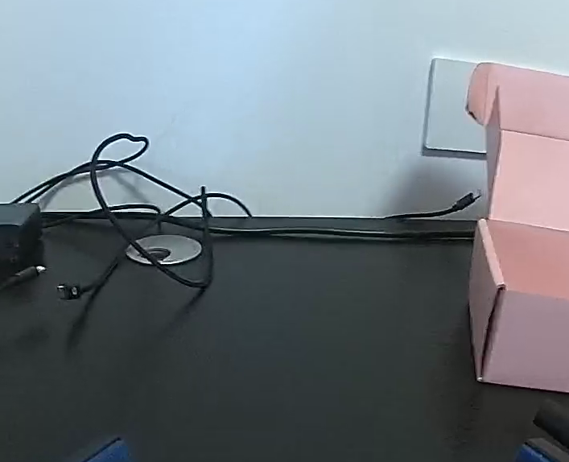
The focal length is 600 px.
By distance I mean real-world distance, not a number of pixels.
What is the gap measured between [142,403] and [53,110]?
345 millimetres

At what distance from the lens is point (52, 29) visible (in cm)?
50.1

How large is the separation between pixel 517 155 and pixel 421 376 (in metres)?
0.208

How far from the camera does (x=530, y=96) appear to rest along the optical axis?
17.74 inches

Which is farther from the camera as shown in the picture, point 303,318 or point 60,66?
point 60,66

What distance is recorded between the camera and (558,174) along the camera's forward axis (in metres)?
0.418

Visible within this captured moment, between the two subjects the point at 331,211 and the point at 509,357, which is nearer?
the point at 509,357

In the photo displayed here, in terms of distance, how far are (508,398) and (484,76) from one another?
0.869ft

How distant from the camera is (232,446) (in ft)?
0.831

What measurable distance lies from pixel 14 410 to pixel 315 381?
15.5 centimetres

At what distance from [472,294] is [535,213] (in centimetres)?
7.3

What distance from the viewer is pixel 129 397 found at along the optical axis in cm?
28.4

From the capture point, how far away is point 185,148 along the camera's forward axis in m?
0.549

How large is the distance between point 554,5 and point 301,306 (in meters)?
0.413

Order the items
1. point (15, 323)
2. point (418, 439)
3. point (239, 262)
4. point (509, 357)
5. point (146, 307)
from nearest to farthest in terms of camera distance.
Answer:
point (418, 439) → point (509, 357) → point (15, 323) → point (146, 307) → point (239, 262)

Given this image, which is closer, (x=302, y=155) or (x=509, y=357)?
(x=509, y=357)

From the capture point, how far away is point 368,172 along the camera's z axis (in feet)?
1.885

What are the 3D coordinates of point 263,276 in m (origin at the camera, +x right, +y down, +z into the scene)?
(-0.015, 0.032, 0.433)

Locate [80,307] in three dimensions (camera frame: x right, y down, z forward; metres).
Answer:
(-0.132, 0.046, 0.371)

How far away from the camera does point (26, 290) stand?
15.44 inches

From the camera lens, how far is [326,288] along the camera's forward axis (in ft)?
1.368

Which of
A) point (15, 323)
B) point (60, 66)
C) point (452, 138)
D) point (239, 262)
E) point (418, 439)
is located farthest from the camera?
point (452, 138)

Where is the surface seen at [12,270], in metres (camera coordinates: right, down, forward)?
(-0.203, 0.025, 0.417)
